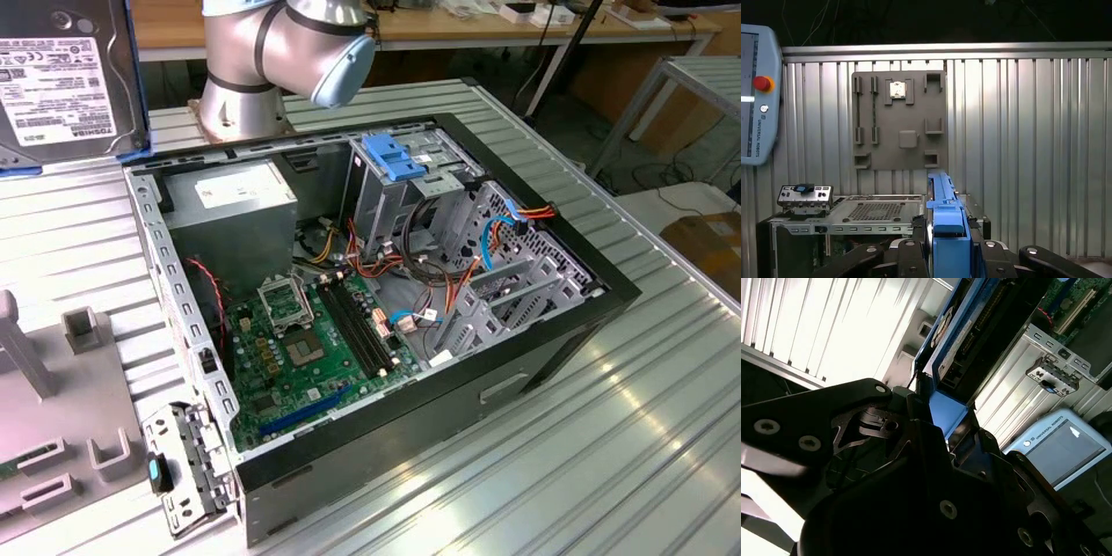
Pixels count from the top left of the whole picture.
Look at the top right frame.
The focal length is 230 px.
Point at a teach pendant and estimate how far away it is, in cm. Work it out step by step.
Location: (756, 93)
Endpoints: (761, 26), (761, 165)
Span in the image = 165 - 26 = 139 px
True span ≈ 29.0 cm
Distance from the camera = focal length × true span / span in the image = 230 × 29.0 / 139 = 48.0 cm
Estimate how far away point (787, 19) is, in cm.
134.1
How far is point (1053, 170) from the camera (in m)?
0.514
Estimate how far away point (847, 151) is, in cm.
51.5
